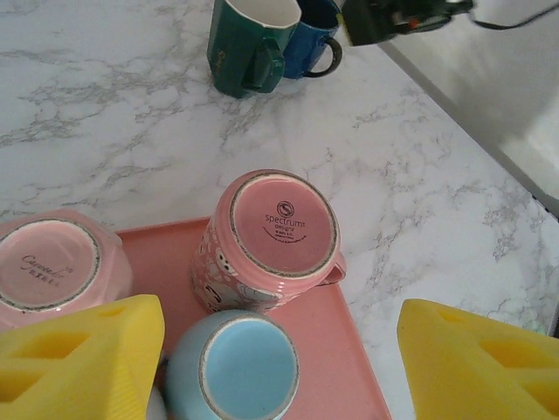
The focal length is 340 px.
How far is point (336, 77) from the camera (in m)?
0.51
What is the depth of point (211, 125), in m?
0.38
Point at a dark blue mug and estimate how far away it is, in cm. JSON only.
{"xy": [295, 52], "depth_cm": 42.2}
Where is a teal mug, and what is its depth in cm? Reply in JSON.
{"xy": [251, 31], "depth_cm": 32.1}
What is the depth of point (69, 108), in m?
0.33
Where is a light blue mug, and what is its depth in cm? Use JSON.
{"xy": [233, 365], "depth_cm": 18.3}
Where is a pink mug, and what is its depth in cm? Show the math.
Position in the image: (268, 247)
Endpoints: (244, 175), (278, 306)
Apparent span = sqrt((278 - 244)^2 + (306 - 175)^2) = 135 px
Physical span: about 8.9 cm
Distance from the camera = focal length * physical span / apparent span = 340 * 8.9 / 135 = 22.4 cm
